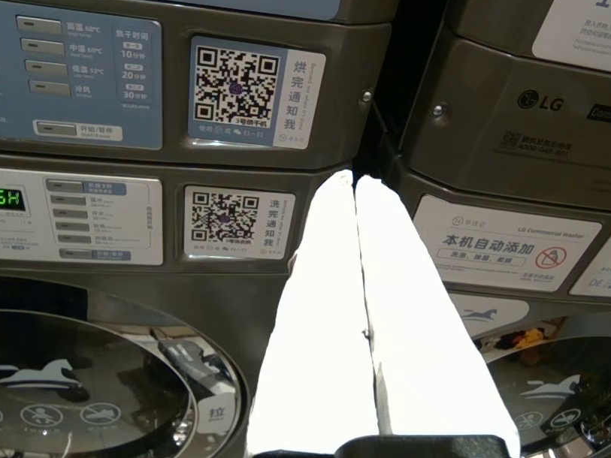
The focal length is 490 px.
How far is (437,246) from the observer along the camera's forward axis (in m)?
0.51

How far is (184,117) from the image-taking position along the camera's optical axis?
0.39 m

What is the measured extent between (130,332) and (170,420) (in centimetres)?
21.0

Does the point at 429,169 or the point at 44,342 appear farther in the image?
the point at 44,342

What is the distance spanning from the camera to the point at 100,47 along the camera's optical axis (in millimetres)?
340

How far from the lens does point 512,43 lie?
371 millimetres

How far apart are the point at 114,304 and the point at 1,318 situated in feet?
0.43

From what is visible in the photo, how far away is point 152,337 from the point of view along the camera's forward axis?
0.57m

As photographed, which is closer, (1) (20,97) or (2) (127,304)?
(1) (20,97)

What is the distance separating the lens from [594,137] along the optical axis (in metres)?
0.42

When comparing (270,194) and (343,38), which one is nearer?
(343,38)

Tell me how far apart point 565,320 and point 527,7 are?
418mm

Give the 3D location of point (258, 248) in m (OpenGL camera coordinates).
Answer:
(-0.047, -0.020, -0.497)

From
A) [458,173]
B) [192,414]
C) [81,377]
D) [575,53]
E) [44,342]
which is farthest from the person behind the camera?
[192,414]

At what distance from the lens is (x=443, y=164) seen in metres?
0.45

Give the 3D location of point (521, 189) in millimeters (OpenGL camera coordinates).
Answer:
(202, 37, -461)

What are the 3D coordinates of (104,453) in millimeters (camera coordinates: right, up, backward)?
(-307, -341, -750)

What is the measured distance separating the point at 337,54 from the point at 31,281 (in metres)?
0.38

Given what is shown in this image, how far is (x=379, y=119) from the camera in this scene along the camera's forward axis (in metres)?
0.49

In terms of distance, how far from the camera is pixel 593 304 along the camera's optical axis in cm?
58.4

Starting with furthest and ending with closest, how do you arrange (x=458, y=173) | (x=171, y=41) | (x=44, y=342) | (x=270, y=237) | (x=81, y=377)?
1. (x=81, y=377)
2. (x=44, y=342)
3. (x=270, y=237)
4. (x=458, y=173)
5. (x=171, y=41)

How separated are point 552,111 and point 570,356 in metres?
0.44

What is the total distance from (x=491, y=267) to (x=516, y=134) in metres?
0.17
